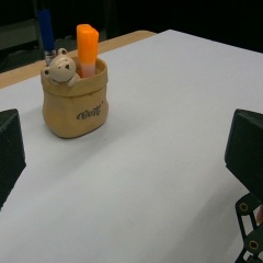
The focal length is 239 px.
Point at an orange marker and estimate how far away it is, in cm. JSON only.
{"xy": [87, 46], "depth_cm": 24.7}
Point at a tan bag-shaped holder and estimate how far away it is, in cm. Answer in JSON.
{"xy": [74, 107], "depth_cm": 27.0}
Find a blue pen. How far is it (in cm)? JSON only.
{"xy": [46, 28], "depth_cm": 22.9}
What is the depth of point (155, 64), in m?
0.48
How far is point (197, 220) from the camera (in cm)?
21.1
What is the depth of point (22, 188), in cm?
23.9
